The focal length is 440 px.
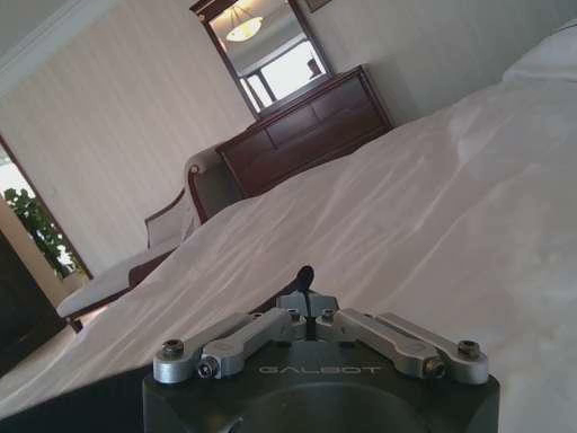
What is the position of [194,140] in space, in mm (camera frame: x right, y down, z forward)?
(-774, -627, 3607)

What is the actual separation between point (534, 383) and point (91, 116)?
405.1cm

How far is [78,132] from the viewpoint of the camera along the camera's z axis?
3.821 metres

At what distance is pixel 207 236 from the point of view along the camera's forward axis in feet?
4.358

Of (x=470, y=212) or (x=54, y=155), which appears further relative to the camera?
(x=54, y=155)

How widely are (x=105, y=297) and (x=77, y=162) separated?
1.313 m

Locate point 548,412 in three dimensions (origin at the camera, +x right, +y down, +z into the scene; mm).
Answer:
(140, 106, 241)

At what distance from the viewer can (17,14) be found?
314.0 centimetres

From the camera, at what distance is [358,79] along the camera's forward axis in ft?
8.903

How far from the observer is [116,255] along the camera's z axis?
4.158m

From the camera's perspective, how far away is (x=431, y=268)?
17.11 inches

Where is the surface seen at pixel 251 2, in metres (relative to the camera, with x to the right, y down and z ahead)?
(-0.265, -1.545, 3.128)

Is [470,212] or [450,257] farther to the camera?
[470,212]

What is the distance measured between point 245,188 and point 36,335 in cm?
290.1

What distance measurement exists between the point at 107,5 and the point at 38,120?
1246mm

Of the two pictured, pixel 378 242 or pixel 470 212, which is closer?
pixel 470 212

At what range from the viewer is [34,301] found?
453.2 centimetres

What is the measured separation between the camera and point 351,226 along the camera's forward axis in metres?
0.681

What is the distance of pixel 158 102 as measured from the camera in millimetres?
3566

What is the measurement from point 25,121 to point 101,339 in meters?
3.870

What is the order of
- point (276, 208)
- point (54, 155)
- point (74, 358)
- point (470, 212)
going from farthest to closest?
point (54, 155), point (276, 208), point (74, 358), point (470, 212)

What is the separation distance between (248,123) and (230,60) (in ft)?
1.617

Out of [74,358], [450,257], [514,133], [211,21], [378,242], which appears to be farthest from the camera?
[211,21]
